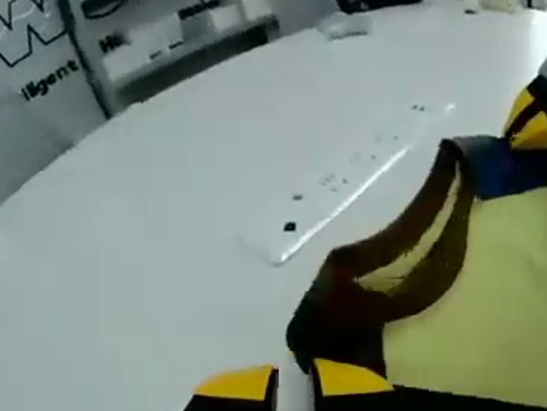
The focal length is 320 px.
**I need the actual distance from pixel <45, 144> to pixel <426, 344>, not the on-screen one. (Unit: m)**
About 1.065 m.

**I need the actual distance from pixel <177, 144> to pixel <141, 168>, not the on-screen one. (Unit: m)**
About 0.060 m.

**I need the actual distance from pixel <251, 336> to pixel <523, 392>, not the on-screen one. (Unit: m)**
About 0.158 m.

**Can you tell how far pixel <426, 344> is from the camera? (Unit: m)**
The camera is 0.140 m from pixel <426, 344>.

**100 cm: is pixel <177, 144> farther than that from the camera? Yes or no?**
no

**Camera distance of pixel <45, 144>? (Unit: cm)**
Maybe 79.8 cm.

